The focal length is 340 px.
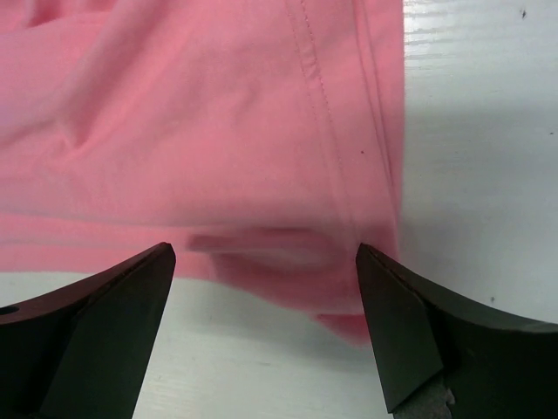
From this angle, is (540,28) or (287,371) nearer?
(540,28)

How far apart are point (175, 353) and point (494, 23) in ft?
0.745

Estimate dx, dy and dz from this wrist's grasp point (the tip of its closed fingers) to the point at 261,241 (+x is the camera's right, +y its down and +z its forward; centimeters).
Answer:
(-0.2, -0.4, 1.4)

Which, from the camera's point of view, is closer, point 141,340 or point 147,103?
point 141,340

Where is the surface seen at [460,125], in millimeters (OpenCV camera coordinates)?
(71, -35, 132)

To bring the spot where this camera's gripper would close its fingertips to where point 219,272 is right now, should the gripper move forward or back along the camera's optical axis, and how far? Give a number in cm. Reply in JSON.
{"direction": "forward", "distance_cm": 3.2}

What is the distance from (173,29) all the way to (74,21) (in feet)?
0.154

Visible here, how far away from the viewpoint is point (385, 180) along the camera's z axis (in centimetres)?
14.3

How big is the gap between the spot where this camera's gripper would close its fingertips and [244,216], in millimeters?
20

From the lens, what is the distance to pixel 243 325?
0.190 m

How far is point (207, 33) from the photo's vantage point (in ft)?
0.457

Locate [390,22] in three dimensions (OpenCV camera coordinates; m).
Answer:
(0.041, -0.071, 0.125)

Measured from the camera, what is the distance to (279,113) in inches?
5.66

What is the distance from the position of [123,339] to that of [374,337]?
8.6 cm

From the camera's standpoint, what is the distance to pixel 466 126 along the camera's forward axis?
131 mm

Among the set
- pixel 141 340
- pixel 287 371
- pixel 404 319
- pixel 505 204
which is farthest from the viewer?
pixel 287 371

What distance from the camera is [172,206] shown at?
0.539 feet

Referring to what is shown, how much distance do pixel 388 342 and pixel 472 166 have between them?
3.07 inches

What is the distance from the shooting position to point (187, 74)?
146mm

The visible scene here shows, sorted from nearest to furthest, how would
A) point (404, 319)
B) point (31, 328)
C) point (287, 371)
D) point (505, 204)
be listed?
point (31, 328)
point (404, 319)
point (505, 204)
point (287, 371)

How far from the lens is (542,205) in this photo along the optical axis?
134 mm

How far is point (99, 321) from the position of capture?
0.089 meters

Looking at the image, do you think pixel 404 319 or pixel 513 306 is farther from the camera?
pixel 513 306

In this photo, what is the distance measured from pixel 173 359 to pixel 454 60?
0.711ft

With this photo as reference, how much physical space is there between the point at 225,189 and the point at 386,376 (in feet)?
0.321

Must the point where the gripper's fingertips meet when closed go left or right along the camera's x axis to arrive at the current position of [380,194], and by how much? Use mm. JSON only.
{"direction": "right", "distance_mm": 49}

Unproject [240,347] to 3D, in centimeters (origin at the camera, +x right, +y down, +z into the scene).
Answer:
(-2.3, 7.7, 19.7)
